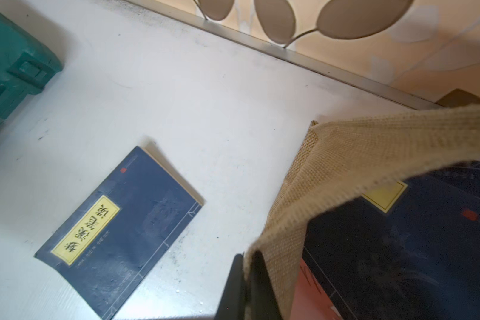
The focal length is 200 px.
Grasp planning: width of the navy book near column 110, row 243? Answer in a sentence.
Width-wise, the navy book near column 110, row 243 comes in at 13.3 cm.
Would you mind estimating how wide the yellow label near column 102, row 212 is? Answer in a sentence.
From the image, the width of the yellow label near column 102, row 212 is estimated at 3.2 cm.
How far from the camera would you say the yellow label near column 102, row 212 is? Answer in a sentence.
In this image, the depth of the yellow label near column 102, row 212 is roughly 29.0 cm.
Compute the depth of the navy book near column 110, row 243 in camera coordinates. Answer in a sentence.
The navy book near column 110, row 243 is at a depth of 28.4 cm.
